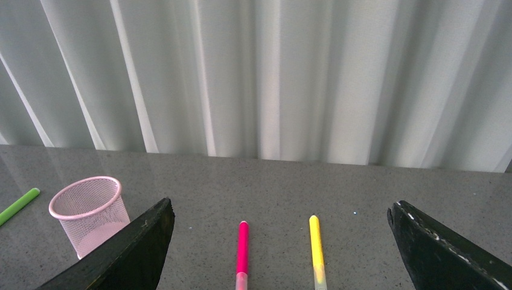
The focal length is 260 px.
<question>Along the horizontal axis, does the gripper sit right of the yellow marker near (319, 254)? Return a boolean.</question>
<answer>False</answer>
<question>left or right: which way does the pink pen near (242, 257) go to reach the yellow marker near (319, 254)?</question>
<answer>Right</answer>
<question>Considering only down and up in the image, which one backs the gripper off from the pink pen near (242, 257)?</question>
<answer>Up</answer>
<question>In which vertical direction, as seen in the image, should the gripper move to get farther from the yellow marker near (319, 254)?</question>
<answer>Up</answer>
